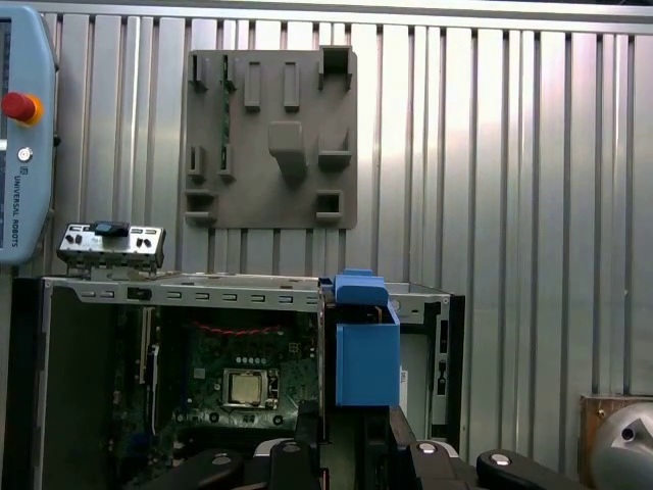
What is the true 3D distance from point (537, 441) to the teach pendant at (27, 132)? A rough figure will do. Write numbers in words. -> Seventy centimetres.
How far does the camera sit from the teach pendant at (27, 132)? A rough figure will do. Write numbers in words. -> Forty-five centimetres.
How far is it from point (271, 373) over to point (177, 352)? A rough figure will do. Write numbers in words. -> Eleven centimetres.
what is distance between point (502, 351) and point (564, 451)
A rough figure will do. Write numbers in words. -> Fifteen centimetres.
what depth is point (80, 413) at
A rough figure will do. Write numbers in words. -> Thirty-nine centimetres.
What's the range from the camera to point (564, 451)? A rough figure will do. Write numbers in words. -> Forty-nine centimetres.
